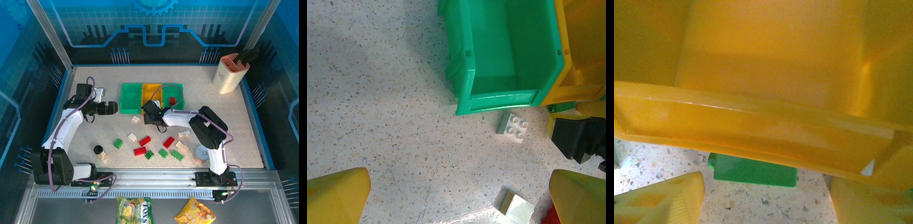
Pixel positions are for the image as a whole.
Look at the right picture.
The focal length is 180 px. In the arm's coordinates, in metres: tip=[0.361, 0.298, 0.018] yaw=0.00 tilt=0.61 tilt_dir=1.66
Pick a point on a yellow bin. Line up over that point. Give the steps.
Yellow bin: at (768, 61)
Spot straight below the gripper: (767, 181)
Error right in the image ≈ 0.002 m
Error up in the image ≈ 0.065 m
Image right, in the arm's axes = (cos(yaw), sin(yaw)) = (cos(0.00), sin(0.00)) = (1.000, 0.000)
Image up, in the arm's axes = (-sin(yaw), cos(yaw)) = (0.000, 1.000)
Move = error right · image right + error up · image up = 0.002 · (1.000, 0.000) + 0.065 · (0.000, 1.000) = (0.002, 0.065) m
Goal = tip + move = (0.361, 0.298) + (0.002, 0.065) = (0.363, 0.363) m
Length of the move = √(0.002² + 0.065²) = 0.065 m
Lined up before the move (within 0.02 m)? 0.065 ≥ 0.02, so no
